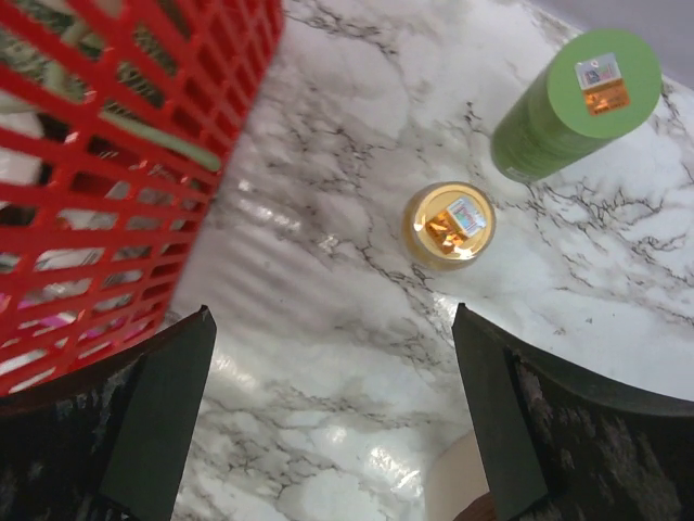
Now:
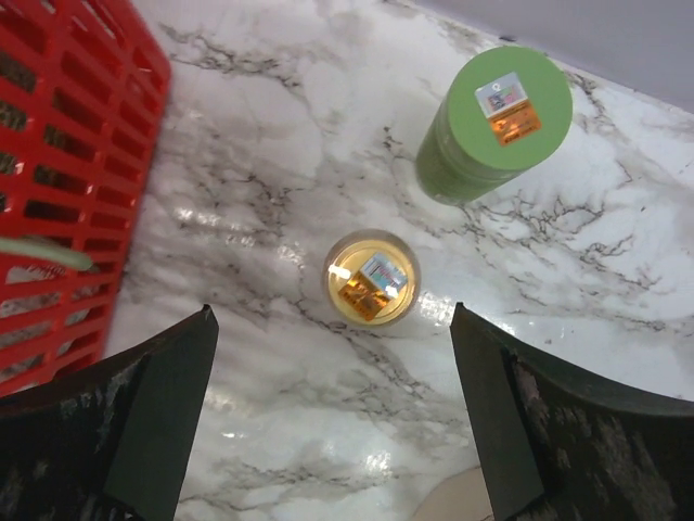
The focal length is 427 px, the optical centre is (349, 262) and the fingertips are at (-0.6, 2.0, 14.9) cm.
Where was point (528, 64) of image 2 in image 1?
[627, 47]
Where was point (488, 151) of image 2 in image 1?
[578, 119]
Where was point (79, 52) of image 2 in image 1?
out of view
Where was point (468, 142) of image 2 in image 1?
[562, 109]
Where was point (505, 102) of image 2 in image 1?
[601, 78]
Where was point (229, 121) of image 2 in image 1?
[327, 77]
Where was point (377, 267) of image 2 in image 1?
[462, 208]
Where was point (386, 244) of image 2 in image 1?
[471, 191]
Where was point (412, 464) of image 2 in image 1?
[444, 412]
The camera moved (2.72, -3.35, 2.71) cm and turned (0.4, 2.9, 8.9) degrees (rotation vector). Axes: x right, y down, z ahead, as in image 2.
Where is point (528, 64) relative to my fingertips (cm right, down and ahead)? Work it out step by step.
Match in image 1: (627, 47)
Lens distortion: small
Without the rotation = (627, 47) rotated by (-0.4, -2.9, -8.9) degrees = (562, 19)
Shift in y = 19 - 64 = -45 px
Pixels from centre = 19 - 262 = -243 px
Depth = (focal length * move down - pixels from centre * move ahead) / shift = (427 * (-3.35) - (-243) * 2.71) / (-45) = (-1430.45 - (-658.53)) / (-45) = -771.92 / (-45) = 17.2 cm
Right of the camera = (x - centre x) * depth / focal length = (528 - 349) * 17.2 / 427 = 7.2 cm
Down from the camera = (y - centre y) * depth / focal length = (64 - 262) * 17.2 / 427 = -8.0 cm
Offset = (right, down, depth) - fingertips = (7.2, -8.0, 17.2) - (-0.6, 2.0, 14.9) = (7.8, -10.0, 2.3) cm
Between the fingers? no
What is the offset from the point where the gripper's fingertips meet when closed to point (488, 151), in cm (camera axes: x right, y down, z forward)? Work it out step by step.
Match in image 1: (578, 119)
Lens distortion: small
Without the rotation = (578, 119) rotated by (-0.4, -2.9, -8.9) degrees = (527, 95)
Shift in y = 95 - 151 = -56 px
Pixels from centre = 95 - 262 = -167 px
Depth = (focal length * move down - pixels from centre * move ahead) / shift = (427 * (-3.35) - (-167) * 2.71) / (-56) = (-1430.45 - (-452.57)) / (-56) = -977.88 / (-56) = 17.5 cm
Right of the camera = (x - centre x) * depth / focal length = (488 - 349) * 17.5 / 427 = 5.7 cm
Down from the camera = (y - centre y) * depth / focal length = (151 - 262) * 17.5 / 427 = -4.5 cm
Offset = (right, down, depth) - fingertips = (5.7, -4.5, 17.5) - (-0.6, 2.0, 14.9) = (6.3, -6.5, 2.6) cm
Between the fingers? no
